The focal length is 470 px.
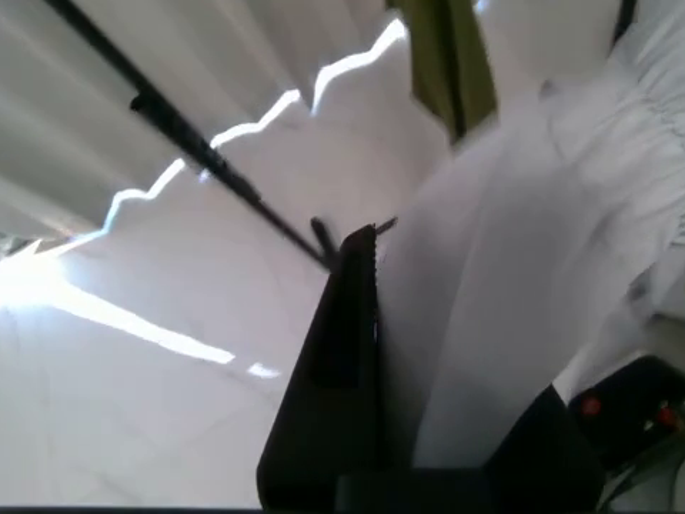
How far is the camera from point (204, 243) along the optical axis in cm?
142.6

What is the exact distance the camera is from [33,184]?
1.344 metres

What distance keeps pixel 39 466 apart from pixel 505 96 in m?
1.672

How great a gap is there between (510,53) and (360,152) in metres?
0.522

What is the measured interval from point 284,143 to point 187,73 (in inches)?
13.21

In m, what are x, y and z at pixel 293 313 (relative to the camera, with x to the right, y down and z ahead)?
(-0.131, 0.153, 1.260)

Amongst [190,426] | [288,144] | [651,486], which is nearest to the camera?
[651,486]

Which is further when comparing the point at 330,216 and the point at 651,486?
the point at 330,216

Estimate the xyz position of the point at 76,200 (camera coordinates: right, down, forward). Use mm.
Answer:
(-823, -175, 1460)

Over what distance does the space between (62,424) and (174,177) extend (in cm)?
80.5

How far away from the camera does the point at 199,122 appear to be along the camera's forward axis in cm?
144.5

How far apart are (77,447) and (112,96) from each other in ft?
3.160

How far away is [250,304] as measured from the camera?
1.309 meters

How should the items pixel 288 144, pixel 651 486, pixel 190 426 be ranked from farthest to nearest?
pixel 288 144, pixel 190 426, pixel 651 486

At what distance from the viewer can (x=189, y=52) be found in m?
1.249

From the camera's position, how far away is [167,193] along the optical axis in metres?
1.539

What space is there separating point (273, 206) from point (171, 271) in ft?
1.213

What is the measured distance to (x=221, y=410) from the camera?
1.222 metres

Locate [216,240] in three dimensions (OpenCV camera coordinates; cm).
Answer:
(-38.0, -4.9, 141.8)

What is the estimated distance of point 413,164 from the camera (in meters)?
1.292

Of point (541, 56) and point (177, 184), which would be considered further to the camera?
point (177, 184)

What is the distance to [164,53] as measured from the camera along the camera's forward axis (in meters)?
1.232
